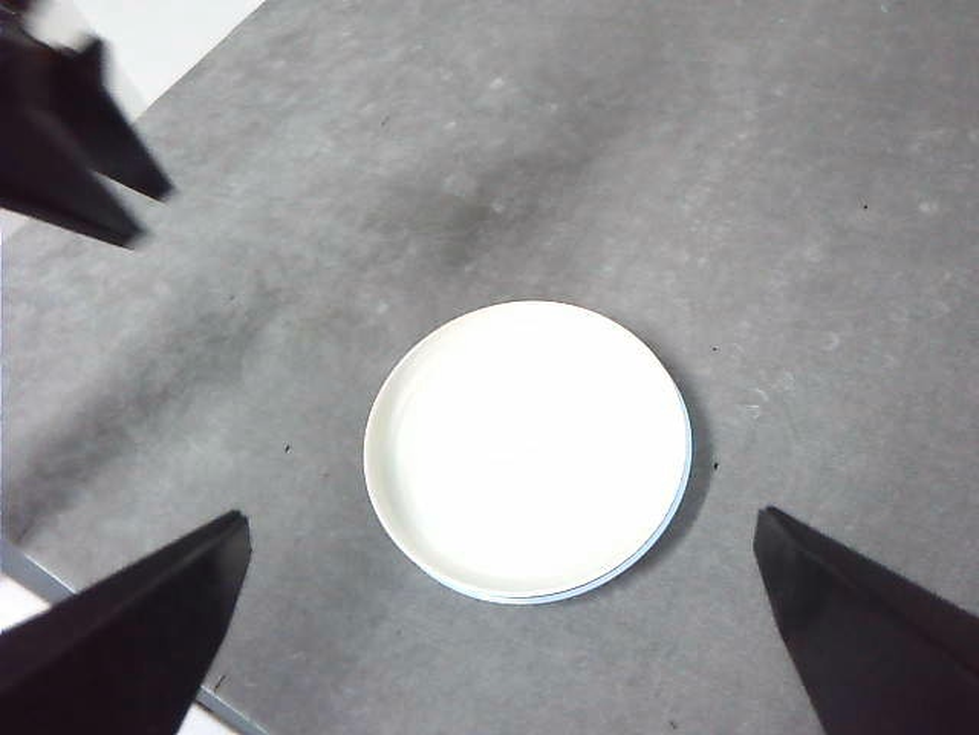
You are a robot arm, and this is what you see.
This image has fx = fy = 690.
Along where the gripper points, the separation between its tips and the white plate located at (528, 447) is 11.7 in.
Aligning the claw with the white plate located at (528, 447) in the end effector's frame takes 0.7 in right and 5.6 in down.
